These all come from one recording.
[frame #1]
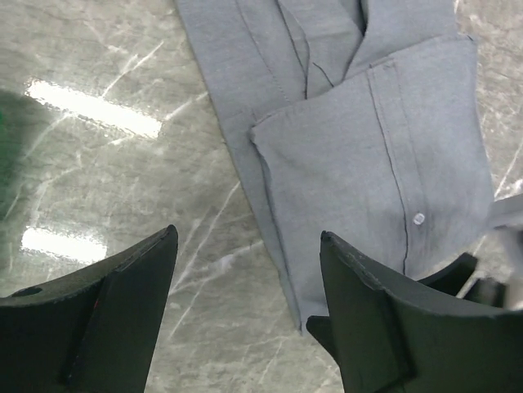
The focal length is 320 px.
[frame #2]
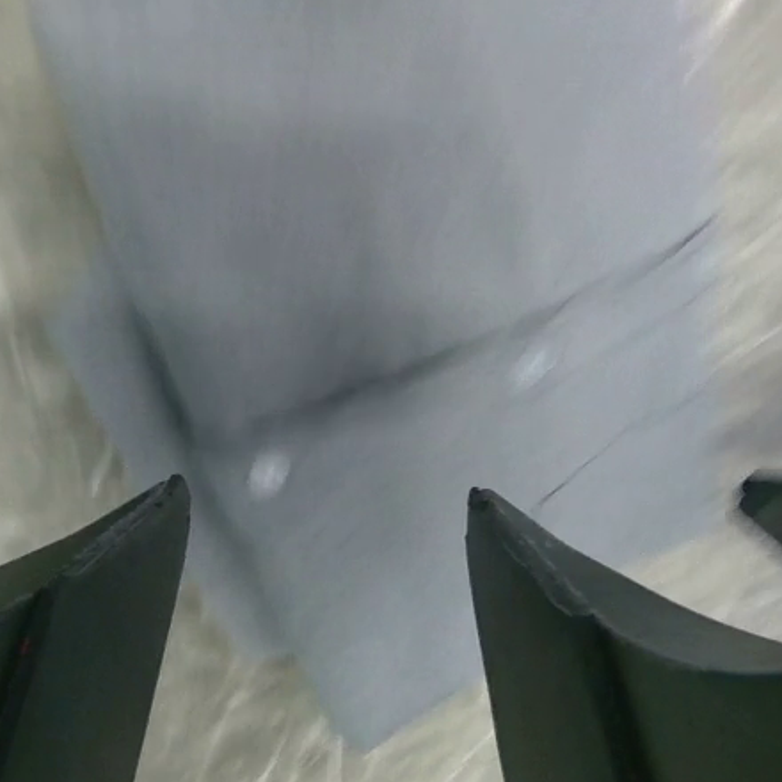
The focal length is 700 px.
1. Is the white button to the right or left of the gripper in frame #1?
Right
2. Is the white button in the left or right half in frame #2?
Left
